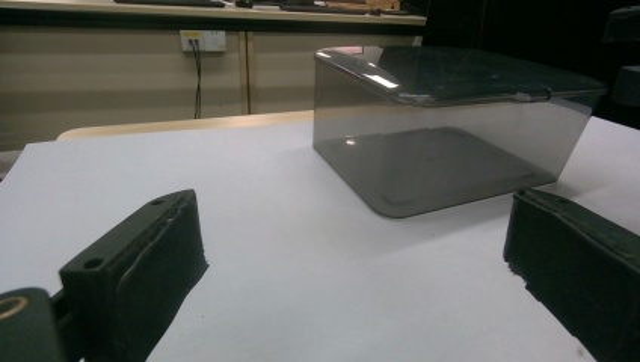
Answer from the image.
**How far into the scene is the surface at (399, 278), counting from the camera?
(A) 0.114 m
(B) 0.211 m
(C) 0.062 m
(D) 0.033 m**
B

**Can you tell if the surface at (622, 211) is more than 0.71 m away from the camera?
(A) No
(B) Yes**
A

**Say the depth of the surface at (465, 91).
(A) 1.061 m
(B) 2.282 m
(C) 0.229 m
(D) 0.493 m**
C

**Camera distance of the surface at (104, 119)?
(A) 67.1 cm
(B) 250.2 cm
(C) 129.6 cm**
C

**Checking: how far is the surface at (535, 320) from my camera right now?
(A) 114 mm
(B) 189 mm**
B

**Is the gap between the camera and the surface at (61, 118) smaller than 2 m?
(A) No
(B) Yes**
B

